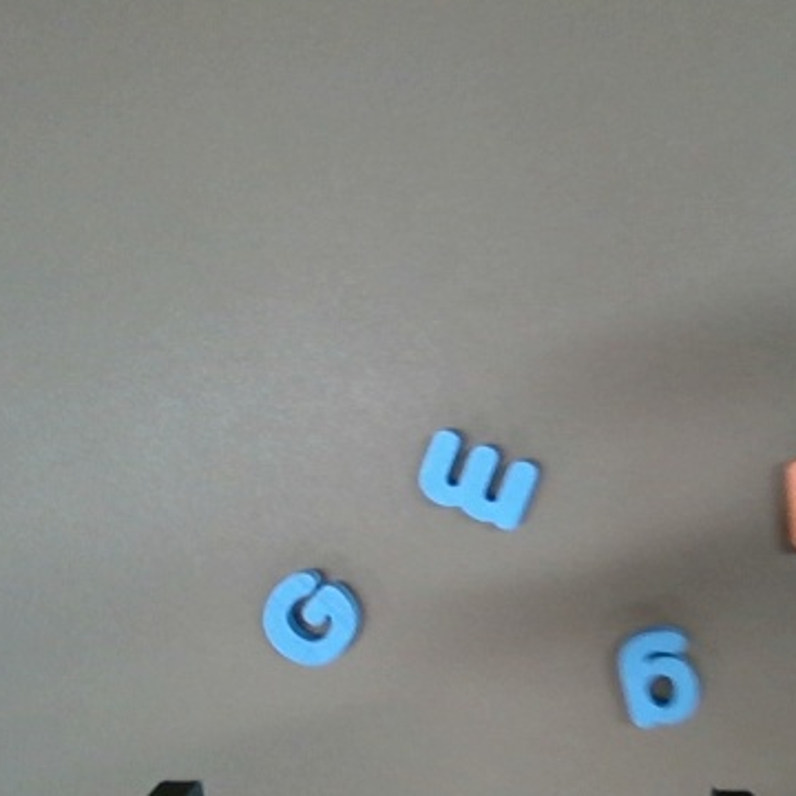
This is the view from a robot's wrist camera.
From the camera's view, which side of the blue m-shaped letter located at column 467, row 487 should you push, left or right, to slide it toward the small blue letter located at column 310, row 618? Right
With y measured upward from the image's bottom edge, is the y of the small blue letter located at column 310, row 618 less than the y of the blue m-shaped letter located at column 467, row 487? Yes
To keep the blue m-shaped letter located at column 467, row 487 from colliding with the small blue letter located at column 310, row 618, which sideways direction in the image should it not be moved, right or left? Left
